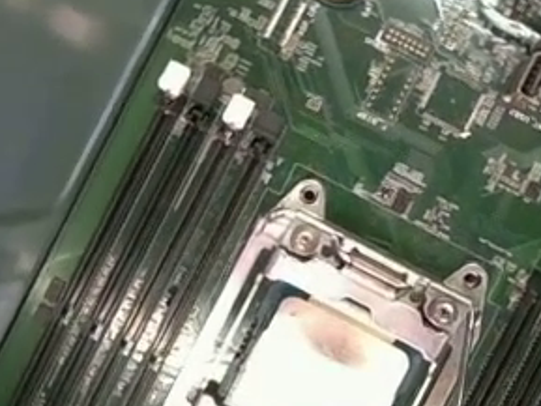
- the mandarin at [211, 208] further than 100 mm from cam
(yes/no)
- I can't tell, because I don't see any mandarin.
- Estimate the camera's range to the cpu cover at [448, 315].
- 220 mm.
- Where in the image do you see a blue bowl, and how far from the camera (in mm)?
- This photo doesn't show any blue bowl.
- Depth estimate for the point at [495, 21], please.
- 223 mm.
